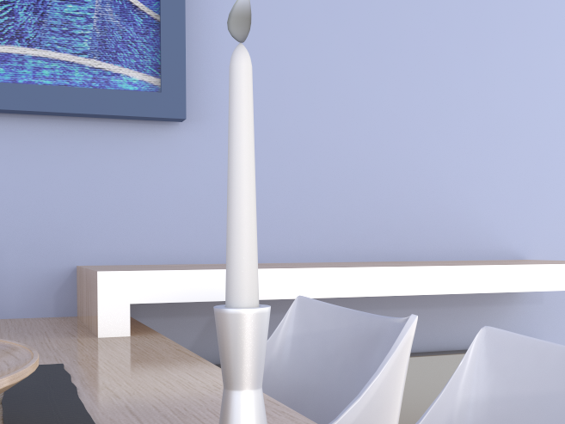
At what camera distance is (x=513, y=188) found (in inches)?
88.9

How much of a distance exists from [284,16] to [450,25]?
0.50 m

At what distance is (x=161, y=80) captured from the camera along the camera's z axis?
185cm

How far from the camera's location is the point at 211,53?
1966 mm

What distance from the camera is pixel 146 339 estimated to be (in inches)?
53.6

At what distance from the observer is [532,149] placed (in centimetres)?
228

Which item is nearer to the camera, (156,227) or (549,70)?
(156,227)

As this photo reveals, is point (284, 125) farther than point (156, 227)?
Yes

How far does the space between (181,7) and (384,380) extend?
3.92ft

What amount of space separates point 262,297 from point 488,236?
0.97 m

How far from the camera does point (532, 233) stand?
7.46 feet

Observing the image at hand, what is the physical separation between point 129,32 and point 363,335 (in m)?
0.98

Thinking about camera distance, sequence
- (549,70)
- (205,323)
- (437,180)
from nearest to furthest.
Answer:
1. (205,323)
2. (437,180)
3. (549,70)

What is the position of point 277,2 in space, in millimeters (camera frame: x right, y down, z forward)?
(-13, -547, 2032)

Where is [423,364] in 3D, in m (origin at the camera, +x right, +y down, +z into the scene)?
(0.38, 0.41, 2.04)

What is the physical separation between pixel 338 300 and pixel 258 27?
0.75 metres

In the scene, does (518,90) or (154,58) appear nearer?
(154,58)

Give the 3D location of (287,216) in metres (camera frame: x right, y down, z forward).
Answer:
(0.01, 0.01, 2.02)

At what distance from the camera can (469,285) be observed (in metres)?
1.66

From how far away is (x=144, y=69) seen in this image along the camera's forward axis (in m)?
1.84

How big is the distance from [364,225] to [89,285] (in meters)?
0.83

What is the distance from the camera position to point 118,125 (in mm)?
1877

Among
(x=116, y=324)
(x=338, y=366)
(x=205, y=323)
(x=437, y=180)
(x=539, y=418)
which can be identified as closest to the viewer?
(x=539, y=418)
